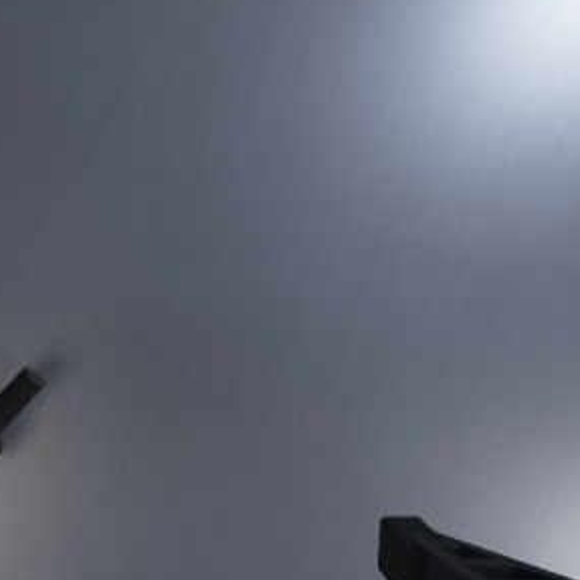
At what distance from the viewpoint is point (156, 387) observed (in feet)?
0.623

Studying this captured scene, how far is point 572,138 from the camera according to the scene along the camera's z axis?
22.1 cm

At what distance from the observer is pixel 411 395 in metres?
0.207

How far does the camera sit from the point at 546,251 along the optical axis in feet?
0.715

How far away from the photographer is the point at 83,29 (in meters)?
0.192

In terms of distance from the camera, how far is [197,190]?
19.6 cm

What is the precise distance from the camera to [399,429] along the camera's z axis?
0.205 metres

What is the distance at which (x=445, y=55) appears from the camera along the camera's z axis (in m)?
0.214
